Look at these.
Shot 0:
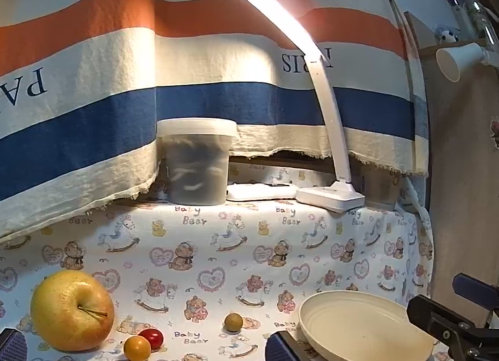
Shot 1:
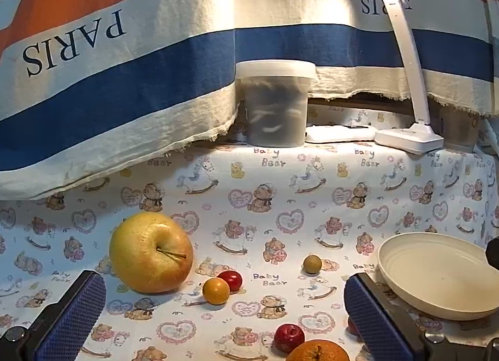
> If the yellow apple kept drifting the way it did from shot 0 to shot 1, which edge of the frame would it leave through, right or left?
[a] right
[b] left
a
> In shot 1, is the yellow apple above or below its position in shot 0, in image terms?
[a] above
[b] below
a
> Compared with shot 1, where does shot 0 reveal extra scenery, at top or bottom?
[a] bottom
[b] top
b
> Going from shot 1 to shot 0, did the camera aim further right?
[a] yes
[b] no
a
